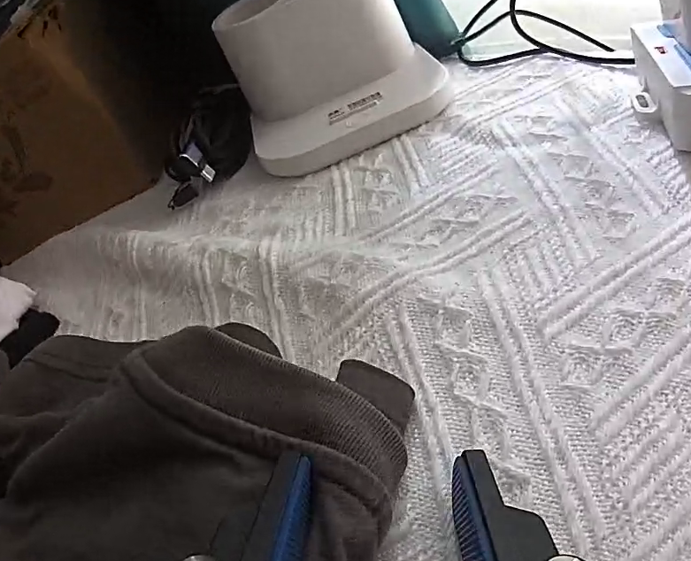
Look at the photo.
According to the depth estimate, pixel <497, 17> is 28.3 cm from the camera.
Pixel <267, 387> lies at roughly 14.0 cm from the camera.
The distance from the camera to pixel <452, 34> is 29.3 cm.
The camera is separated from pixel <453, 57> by 29.4 cm.
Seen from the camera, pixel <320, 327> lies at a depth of 18.0 cm.
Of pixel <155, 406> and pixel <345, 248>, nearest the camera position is pixel <155, 406>.
